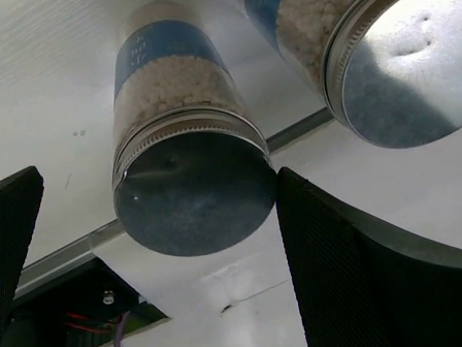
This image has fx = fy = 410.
- Left or right: where is the blue-labelled jar located at column 194, row 177 relative to the jaws?
- right
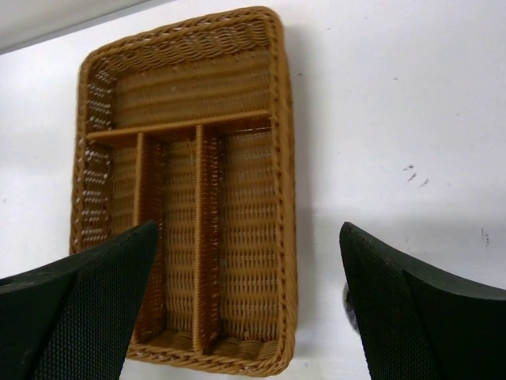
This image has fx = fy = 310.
- Left or right: where is the divided wicker tray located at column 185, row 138 relative to the jaws?
- left
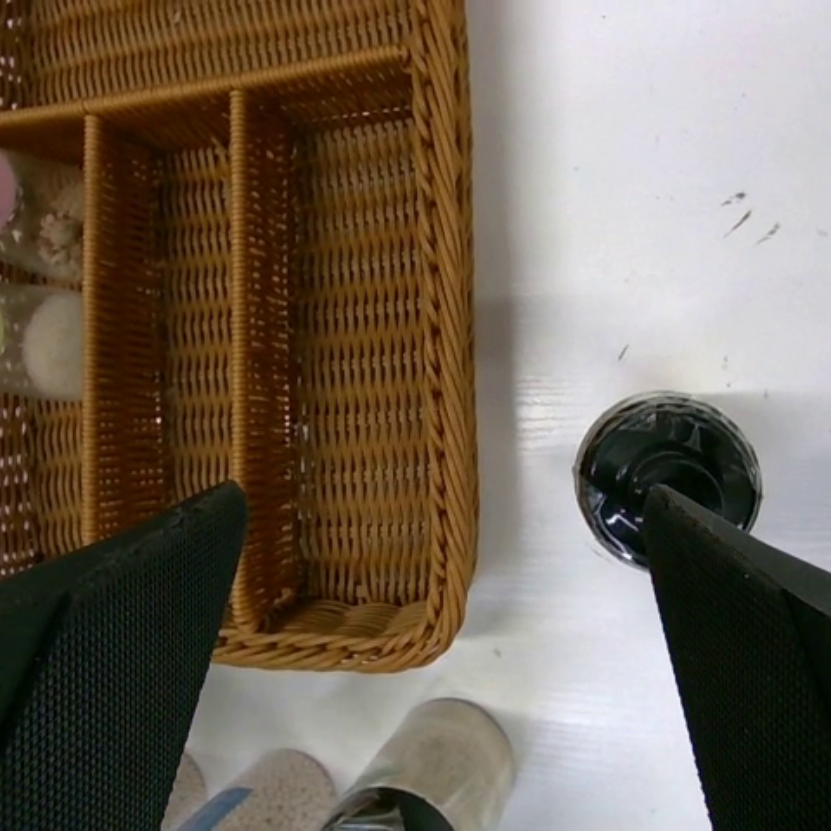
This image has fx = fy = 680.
- Left or right: where is the divided wicker tray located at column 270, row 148 relative to the jaws?
- left
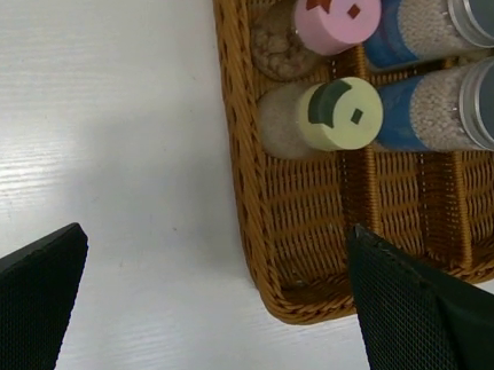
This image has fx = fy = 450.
- Left or right: where is the divided wicker tray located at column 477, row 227 relative to the jaws?
- right
